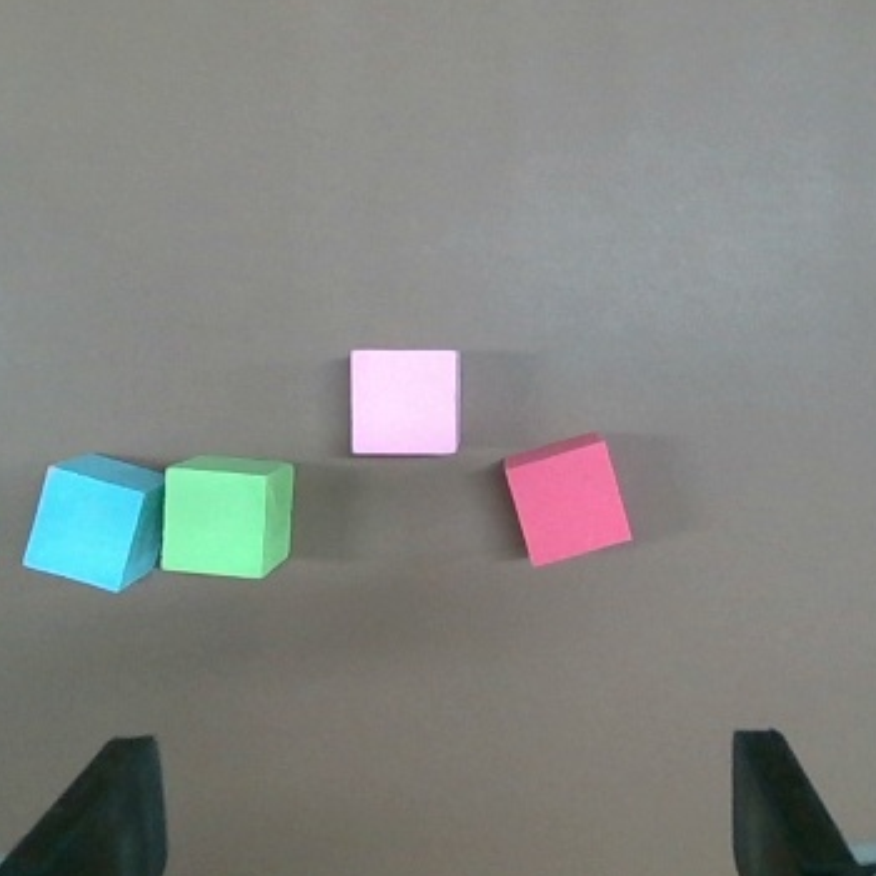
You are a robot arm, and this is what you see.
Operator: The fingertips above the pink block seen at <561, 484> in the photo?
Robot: No.
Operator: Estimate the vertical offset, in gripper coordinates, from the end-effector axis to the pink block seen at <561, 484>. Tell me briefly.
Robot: You'd move 1.5 in down.
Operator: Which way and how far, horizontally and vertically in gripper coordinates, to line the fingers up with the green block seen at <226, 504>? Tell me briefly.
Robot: You'd move 5.9 in left and 1.9 in down.
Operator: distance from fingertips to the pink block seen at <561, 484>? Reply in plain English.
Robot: Straight-line range from the fingertips to the pink block seen at <561, 484>: 15.5 in.
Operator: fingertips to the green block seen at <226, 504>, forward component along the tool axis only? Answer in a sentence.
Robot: In the gripper's forward direction, the gap from the tips to the green block seen at <226, 504> measures 15.3 in.
